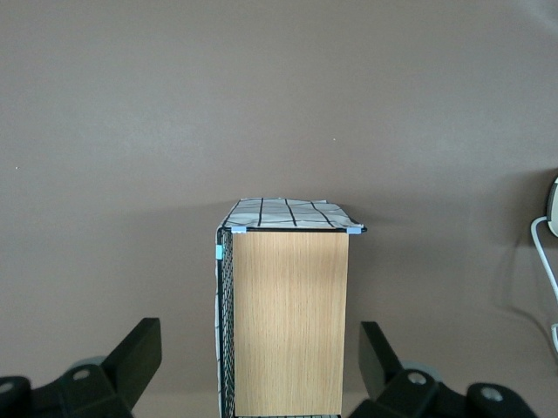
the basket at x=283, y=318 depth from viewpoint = 39.6 cm.
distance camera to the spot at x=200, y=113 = 53.7 cm.
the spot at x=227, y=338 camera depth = 38.3 cm.
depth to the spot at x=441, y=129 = 54.9 cm.
